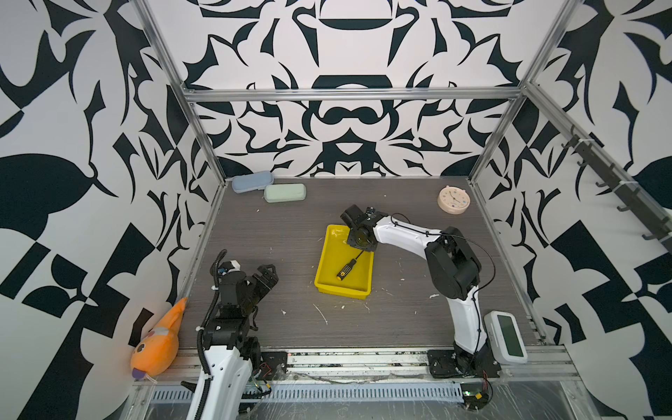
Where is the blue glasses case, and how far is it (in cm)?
(246, 182), 119.0 cm
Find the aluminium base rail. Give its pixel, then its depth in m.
(304, 365), 0.765 m
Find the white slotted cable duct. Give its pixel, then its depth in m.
(418, 394), 0.714 m
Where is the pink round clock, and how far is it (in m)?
(452, 200), 1.121 m
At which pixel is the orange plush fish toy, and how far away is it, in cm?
(152, 355), 69.6 cm
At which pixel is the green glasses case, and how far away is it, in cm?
(278, 192), 114.3 cm
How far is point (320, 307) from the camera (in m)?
0.867
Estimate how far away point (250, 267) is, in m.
0.758
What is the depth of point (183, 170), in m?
1.001
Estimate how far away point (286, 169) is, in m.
1.245
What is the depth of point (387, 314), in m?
0.856
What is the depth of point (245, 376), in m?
0.625
